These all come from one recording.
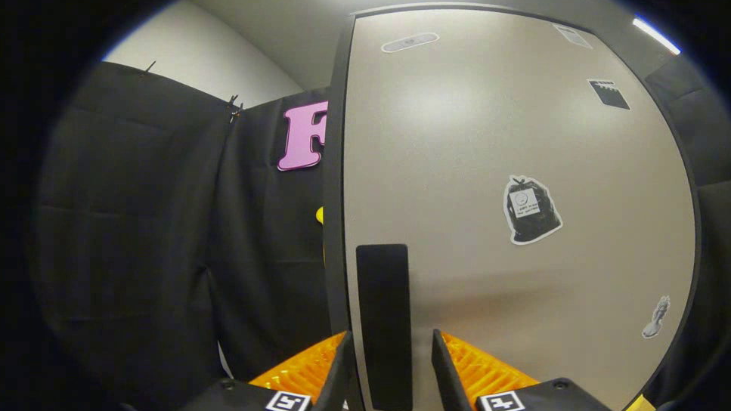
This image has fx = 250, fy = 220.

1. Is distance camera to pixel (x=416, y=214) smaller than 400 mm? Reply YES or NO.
YES
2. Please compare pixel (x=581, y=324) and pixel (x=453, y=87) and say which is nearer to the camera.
pixel (x=581, y=324)
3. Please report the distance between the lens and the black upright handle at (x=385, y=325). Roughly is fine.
roughly 144 mm
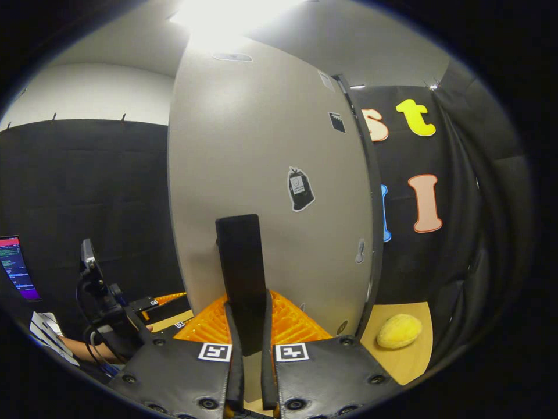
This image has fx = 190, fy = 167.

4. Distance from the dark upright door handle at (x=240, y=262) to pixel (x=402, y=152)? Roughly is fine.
roughly 1033 mm
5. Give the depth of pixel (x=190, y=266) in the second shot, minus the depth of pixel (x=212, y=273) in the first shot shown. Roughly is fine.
-692 mm
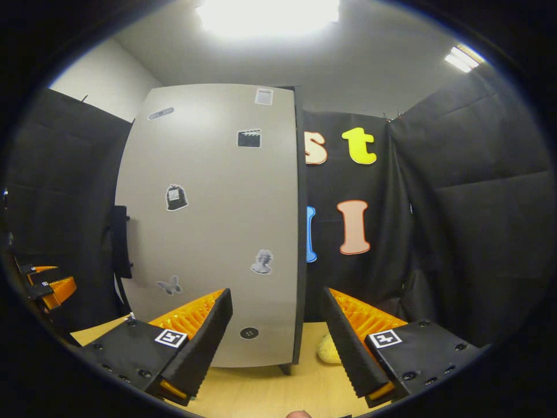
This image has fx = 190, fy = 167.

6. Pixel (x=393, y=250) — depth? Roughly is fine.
roughly 829 mm
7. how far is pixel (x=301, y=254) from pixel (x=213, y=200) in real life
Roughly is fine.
roughly 198 mm
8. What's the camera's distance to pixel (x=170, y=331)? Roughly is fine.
roughly 62 mm
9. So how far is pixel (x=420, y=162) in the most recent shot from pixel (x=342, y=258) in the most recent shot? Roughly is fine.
roughly 699 mm
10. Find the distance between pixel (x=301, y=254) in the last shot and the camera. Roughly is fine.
roughly 335 mm
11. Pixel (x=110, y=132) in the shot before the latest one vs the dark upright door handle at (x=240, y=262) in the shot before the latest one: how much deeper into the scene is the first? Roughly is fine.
roughly 474 mm
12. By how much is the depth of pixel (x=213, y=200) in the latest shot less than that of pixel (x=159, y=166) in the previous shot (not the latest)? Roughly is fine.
487 mm
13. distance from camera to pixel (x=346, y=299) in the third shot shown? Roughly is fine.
roughly 115 mm
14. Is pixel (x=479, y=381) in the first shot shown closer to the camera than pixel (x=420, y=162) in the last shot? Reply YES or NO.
YES
